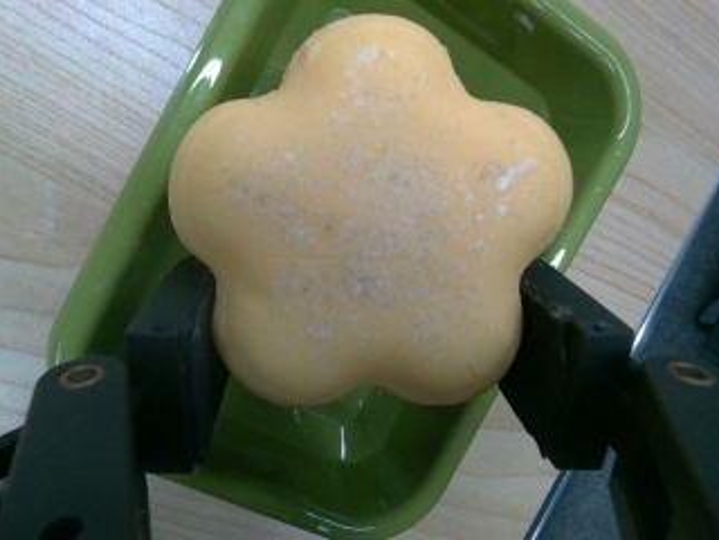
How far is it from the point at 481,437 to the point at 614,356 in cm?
9.7

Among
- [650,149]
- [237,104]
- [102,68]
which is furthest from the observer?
[650,149]

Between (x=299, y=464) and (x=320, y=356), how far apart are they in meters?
0.063

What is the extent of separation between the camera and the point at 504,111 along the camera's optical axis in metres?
0.076

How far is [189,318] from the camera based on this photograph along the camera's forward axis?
70 mm

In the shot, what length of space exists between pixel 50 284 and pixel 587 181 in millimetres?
134

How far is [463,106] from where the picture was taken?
0.073m

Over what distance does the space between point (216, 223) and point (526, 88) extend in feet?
0.329

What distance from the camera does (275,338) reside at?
7.4 centimetres

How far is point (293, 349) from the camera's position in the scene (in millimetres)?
74

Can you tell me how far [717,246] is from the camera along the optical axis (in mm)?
1050

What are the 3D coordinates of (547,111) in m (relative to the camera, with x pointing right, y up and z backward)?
(0.050, 0.042, -0.133)

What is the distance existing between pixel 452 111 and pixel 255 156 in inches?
1.16

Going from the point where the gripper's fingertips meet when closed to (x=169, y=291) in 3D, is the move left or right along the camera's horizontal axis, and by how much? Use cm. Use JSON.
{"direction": "left", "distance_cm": 3.2}

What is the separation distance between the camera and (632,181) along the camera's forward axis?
161 millimetres

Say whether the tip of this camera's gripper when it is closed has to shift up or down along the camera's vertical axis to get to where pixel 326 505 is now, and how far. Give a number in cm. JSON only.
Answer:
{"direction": "down", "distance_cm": 4.8}

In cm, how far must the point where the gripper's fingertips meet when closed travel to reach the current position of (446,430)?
3.8

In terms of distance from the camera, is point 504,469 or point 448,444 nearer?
point 448,444

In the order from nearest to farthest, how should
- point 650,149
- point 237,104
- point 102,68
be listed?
1. point 237,104
2. point 102,68
3. point 650,149

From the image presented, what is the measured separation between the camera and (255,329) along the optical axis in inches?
2.91

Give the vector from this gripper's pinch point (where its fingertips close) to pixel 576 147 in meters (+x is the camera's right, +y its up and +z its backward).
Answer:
(0.051, 0.036, -0.010)

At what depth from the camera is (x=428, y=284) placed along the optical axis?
7.4 centimetres

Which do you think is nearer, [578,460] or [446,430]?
[578,460]

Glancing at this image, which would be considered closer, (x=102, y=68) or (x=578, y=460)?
(x=578, y=460)

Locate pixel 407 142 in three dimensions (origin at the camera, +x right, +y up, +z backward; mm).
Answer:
(7, 18, -70)

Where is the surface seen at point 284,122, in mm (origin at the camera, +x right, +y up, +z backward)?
(-11, 21, -69)

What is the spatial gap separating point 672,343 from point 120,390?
1214 millimetres
